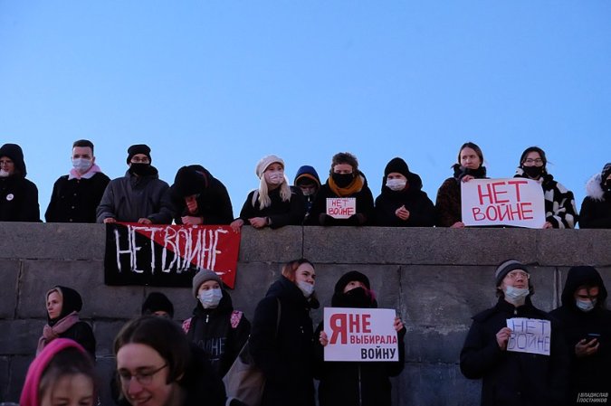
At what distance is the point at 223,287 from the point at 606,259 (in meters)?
3.72

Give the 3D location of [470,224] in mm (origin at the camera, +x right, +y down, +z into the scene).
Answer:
(1595, 210, 9328)

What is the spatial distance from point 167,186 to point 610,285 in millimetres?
4386

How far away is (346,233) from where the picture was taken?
9156 mm

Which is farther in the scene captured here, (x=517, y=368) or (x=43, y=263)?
(x=43, y=263)

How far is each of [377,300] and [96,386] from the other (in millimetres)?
5470

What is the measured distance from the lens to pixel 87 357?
375 cm

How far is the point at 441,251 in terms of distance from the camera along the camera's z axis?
29.9 ft

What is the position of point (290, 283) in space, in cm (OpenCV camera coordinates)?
(-12, 62, 746)

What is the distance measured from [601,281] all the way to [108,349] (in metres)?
4.38

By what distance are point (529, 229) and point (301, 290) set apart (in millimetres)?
2790

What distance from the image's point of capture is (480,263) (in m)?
9.12

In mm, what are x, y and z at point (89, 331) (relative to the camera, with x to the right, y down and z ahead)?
(-1771, 1052, 7887)

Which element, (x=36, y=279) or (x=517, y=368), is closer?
(x=517, y=368)

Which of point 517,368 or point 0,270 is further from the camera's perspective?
point 0,270

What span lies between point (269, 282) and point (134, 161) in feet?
6.14

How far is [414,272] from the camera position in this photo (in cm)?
908

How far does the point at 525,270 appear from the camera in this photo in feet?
24.7

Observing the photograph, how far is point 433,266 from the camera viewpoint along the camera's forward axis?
9102 millimetres

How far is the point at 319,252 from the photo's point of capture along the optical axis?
9109 mm

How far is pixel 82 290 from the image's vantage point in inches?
355
